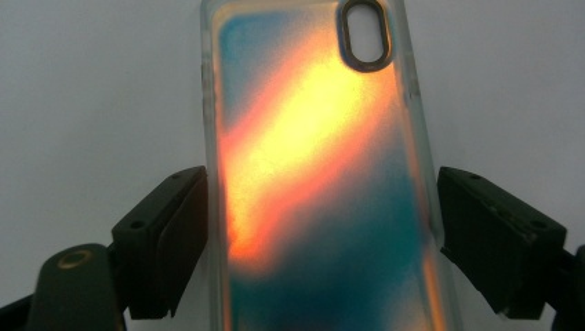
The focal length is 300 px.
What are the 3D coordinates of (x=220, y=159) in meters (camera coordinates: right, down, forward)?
(-0.022, -0.002, 0.090)

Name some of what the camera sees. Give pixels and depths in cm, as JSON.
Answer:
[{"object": "iridescent blue-orange phone case", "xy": [318, 186], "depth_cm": 8.8}]

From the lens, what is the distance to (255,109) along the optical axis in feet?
0.303

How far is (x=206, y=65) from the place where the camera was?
3.82 inches

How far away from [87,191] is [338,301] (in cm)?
9.2

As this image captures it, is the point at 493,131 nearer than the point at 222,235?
No

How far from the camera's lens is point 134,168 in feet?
0.348

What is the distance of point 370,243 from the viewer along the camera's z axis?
86 millimetres

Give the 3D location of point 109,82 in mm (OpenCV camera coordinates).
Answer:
(-69, -32, 112)

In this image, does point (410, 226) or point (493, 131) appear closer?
point (410, 226)

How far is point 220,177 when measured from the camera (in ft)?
0.293

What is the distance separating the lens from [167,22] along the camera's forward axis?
0.386 feet

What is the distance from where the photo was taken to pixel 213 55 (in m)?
0.097

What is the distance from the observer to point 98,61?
114mm

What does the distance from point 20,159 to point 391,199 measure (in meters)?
0.128

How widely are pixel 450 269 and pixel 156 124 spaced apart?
108mm

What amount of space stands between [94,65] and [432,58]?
0.130m
